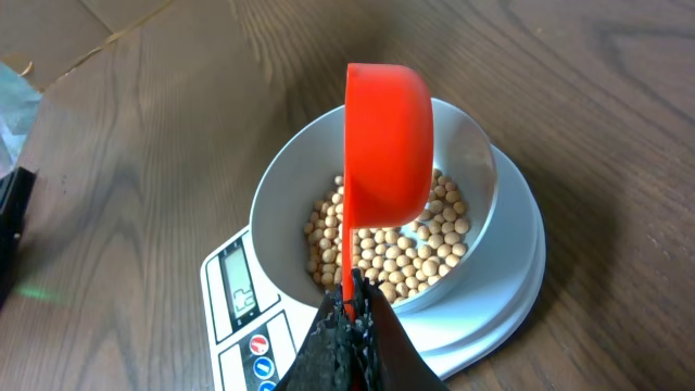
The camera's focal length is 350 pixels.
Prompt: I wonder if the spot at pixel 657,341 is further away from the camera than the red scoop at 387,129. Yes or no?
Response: yes

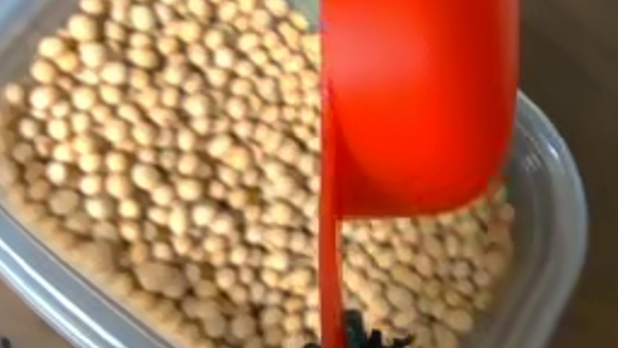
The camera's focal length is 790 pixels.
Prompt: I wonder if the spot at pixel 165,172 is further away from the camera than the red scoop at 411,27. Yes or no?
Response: yes

